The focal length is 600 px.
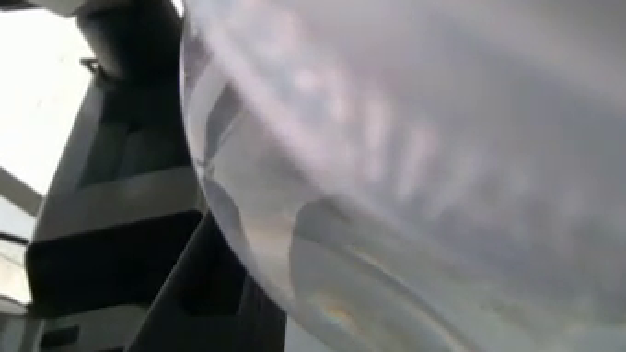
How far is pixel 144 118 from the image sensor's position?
22.27 inches

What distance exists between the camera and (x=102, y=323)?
43.2 centimetres

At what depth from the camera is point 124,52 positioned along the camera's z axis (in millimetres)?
571

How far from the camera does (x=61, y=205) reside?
517 mm

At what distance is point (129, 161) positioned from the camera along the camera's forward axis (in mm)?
537

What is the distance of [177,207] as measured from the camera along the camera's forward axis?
47.0cm
